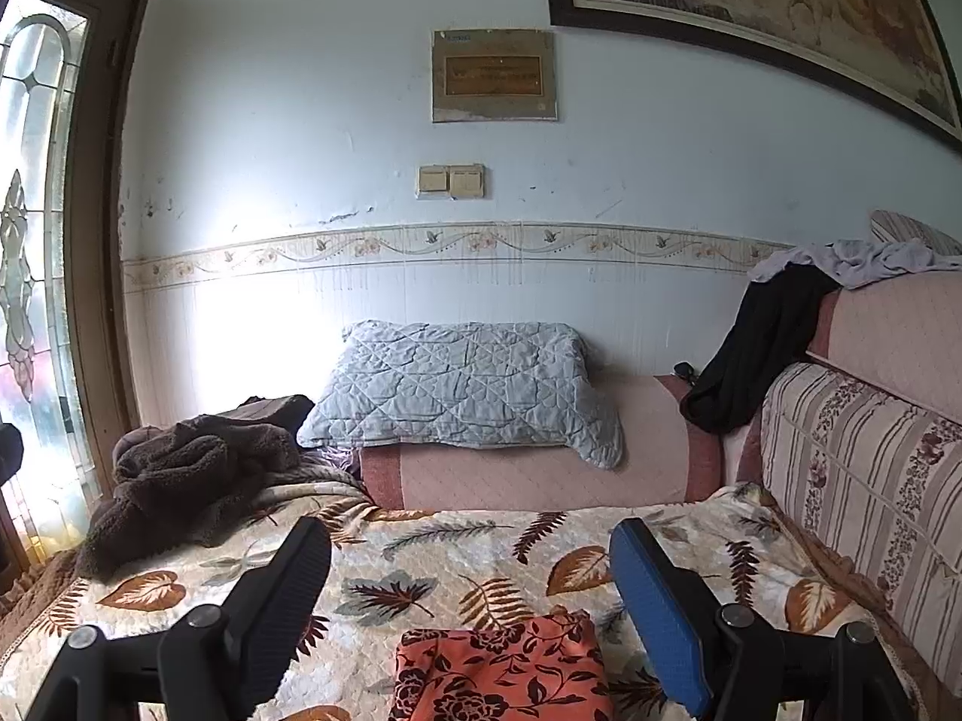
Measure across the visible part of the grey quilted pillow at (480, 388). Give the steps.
Real size ≈ 58.6 cm
Edges: (329, 377), (603, 397)
Size in the image = sqrt((603 - 329)^2 + (397 - 377)^2) = 275 px
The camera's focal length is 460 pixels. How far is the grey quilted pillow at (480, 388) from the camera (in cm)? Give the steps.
Distance from the camera = focal length * real size / size in the image = 460 * 58.6 / 275 = 98.0 cm
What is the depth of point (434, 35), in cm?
99.4
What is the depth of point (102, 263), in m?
1.051
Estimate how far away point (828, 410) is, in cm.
65.7
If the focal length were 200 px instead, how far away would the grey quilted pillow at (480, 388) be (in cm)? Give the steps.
Distance from the camera = focal length * real size / size in the image = 200 * 58.6 / 275 = 42.6 cm
